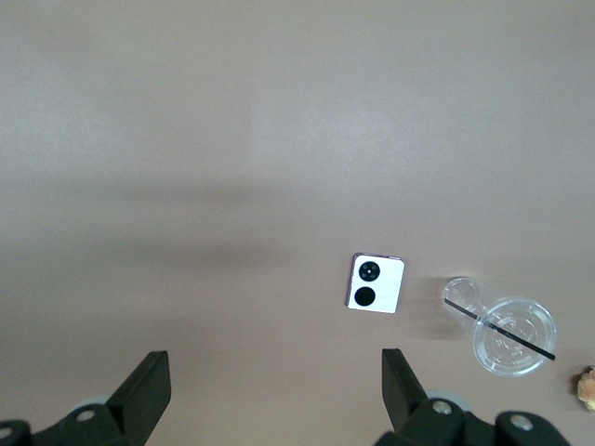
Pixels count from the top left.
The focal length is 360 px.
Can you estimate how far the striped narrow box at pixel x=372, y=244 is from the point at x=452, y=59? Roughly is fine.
I can't find the striped narrow box in this picture.
